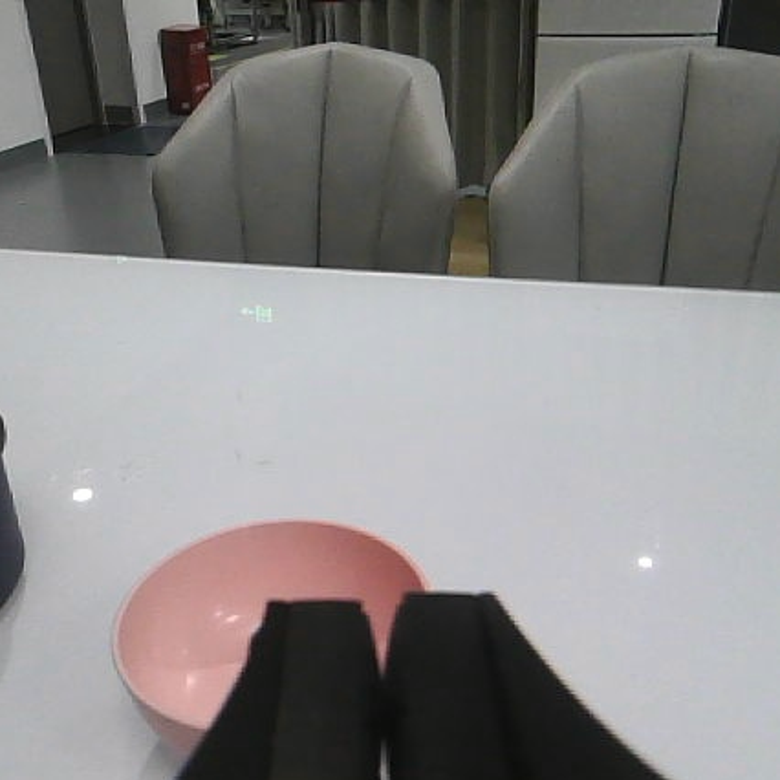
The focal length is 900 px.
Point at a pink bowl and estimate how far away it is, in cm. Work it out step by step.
Pixel: (185, 627)
Edge pixels: (123, 678), (396, 548)
Apparent span = sqrt((396 - 123)^2 + (678 - 548)^2) = 302 px
Physical span: about 13.0 cm
Distance from the camera = focal length * physical span / apparent span = 900 * 13.0 / 302 = 38.7 cm
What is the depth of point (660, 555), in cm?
50.3
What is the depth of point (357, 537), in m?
0.426
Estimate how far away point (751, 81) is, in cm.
118.9
